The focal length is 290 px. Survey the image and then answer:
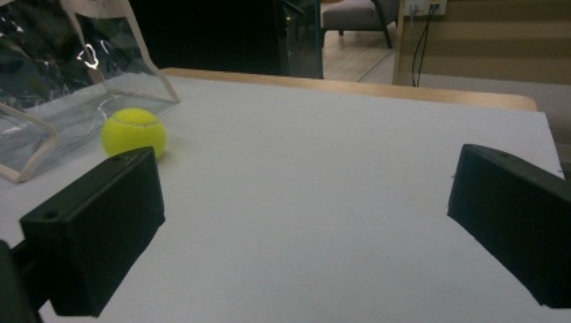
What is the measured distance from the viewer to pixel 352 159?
1.003 feet

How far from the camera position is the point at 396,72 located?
1.527m

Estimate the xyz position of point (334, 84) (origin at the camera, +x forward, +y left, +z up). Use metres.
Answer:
(0.542, -0.092, 0.143)

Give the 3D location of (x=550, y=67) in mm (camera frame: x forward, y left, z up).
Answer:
(1188, -1082, 381)

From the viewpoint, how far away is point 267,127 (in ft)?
1.280

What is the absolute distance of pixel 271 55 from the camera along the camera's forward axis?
1681mm

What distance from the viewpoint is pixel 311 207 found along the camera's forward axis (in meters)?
0.253

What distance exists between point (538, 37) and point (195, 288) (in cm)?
154.4

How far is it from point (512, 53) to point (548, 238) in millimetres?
1540

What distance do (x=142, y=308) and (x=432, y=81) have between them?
1580 mm

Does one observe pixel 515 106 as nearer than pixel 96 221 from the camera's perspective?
No

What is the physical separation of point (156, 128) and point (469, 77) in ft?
4.828

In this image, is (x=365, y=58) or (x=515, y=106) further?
(x=365, y=58)

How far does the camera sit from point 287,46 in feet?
5.726

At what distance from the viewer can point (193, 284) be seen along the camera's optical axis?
8.03 inches

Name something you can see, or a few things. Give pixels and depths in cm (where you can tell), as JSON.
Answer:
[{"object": "bag", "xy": [61, 81]}, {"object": "ball", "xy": [135, 133], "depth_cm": 30.7}]

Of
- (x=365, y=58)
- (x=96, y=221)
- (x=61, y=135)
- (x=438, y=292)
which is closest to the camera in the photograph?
(x=96, y=221)

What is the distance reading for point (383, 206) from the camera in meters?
0.244
